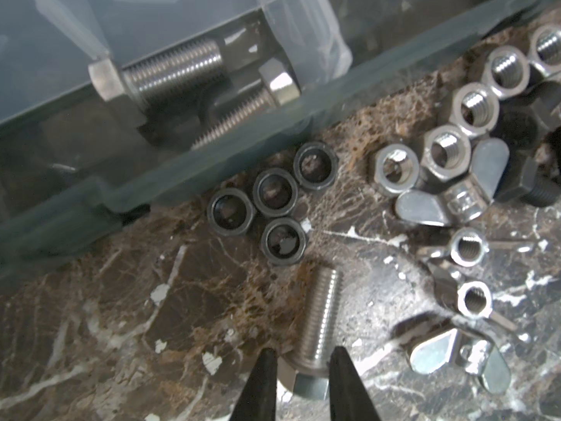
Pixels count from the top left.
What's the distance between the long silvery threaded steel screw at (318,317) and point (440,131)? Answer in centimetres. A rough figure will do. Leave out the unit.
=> 10
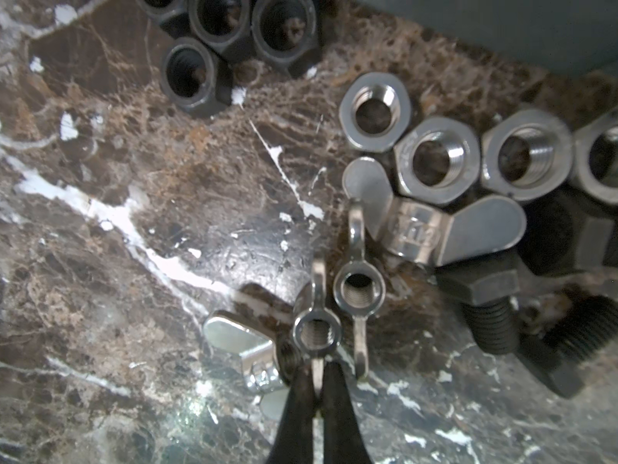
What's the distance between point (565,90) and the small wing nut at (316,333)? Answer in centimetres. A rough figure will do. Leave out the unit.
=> 11
